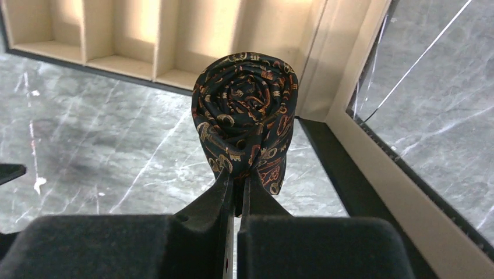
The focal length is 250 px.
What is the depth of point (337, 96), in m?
0.201
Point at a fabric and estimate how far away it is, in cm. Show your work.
Pixel: (246, 87)
Endpoints: (192, 109), (292, 129)
Size in pixels = √((292 − 192)² + (129 − 109)²) = 102 px
True size ≈ 5.6 cm
Depth = focal length × true size / size in pixels = 250 × 5.6 / 102 = 13.7 cm
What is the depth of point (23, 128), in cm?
29.5
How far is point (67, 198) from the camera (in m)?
0.342
